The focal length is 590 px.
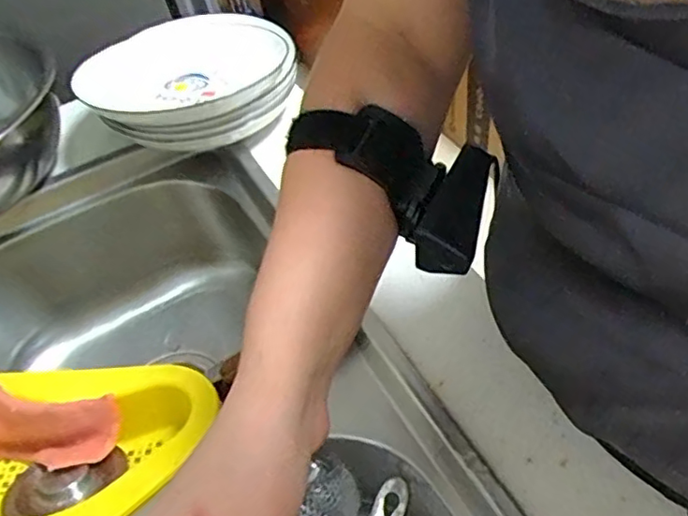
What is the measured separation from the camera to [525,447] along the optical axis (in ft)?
1.317

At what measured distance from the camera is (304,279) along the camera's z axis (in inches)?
10.78

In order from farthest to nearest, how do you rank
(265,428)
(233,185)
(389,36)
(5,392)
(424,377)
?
(233,185)
(5,392)
(424,377)
(389,36)
(265,428)

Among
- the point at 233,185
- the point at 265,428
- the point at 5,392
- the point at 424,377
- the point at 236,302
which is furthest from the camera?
the point at 236,302

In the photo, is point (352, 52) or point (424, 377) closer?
point (352, 52)

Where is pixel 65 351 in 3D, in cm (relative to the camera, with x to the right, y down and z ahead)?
(-29.3, 10.0, 67.8)

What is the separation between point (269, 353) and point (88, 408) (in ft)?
1.000

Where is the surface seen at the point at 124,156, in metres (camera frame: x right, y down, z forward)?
(-0.226, -0.106, 0.659)

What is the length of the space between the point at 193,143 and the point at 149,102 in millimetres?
63

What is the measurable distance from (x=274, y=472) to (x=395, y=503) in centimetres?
23.7

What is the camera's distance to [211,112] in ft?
1.840

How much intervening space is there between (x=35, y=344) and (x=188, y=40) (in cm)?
35.9

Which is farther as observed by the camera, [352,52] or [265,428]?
[352,52]

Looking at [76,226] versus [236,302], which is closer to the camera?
[76,226]

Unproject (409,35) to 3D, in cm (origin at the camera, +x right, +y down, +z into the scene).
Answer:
(3.3, -11.0, 29.2)

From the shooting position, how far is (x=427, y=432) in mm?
429

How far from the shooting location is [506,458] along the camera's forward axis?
39.8 centimetres

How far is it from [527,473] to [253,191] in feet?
1.339

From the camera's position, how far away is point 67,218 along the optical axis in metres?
0.639

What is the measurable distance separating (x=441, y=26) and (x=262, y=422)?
0.202 meters

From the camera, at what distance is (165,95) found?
0.626 meters

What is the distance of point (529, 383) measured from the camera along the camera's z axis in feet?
1.409

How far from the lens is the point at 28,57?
676mm
